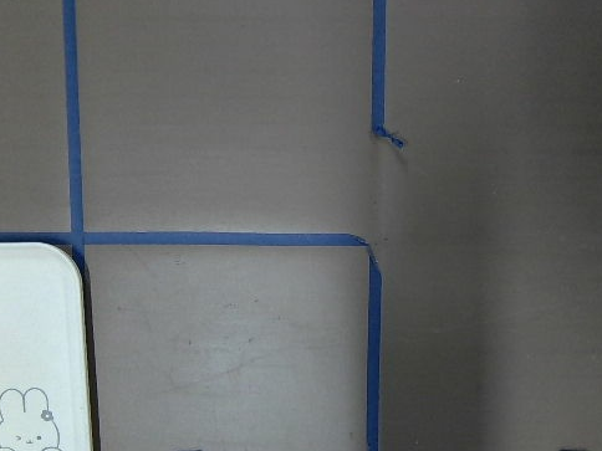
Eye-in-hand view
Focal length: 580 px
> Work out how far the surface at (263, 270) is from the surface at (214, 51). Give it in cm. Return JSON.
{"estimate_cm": 17.6}
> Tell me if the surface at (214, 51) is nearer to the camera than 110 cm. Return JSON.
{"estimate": true}
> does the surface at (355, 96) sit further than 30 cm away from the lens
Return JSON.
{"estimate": true}
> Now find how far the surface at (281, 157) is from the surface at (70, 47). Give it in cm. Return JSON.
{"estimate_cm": 18.5}
